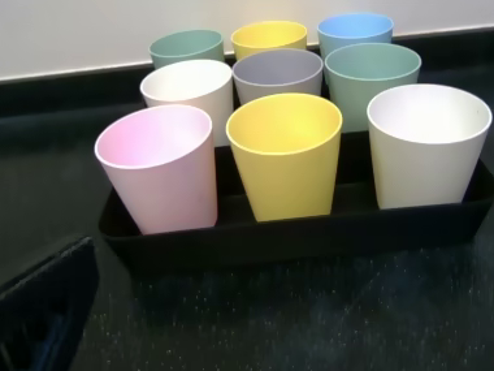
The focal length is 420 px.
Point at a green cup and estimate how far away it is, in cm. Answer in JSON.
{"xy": [371, 67], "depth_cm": 37.0}
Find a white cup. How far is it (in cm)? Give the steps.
Position in the image: (429, 119)
Edges: (427, 84), (436, 204)
Span in the image = sqrt((436 - 427)^2 + (204 - 84)^2) = 120 px
Actual span: about 8.2 cm
Depth = focal length * actual span / span in the image = 420 * 8.2 / 120 = 28.7 cm
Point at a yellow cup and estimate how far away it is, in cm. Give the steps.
Position in the image: (281, 128)
Edges: (280, 94), (294, 216)
Span in the image = sqrt((294 - 280)^2 + (216 - 94)^2) = 123 px
Actual span: about 8.8 cm
Depth = focal length * actual span / span in the image = 420 * 8.8 / 123 = 30.0 cm
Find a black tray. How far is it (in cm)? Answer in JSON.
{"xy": [363, 229], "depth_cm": 26.8}
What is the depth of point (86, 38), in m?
0.47
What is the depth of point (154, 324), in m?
0.26
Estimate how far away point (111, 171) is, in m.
0.25
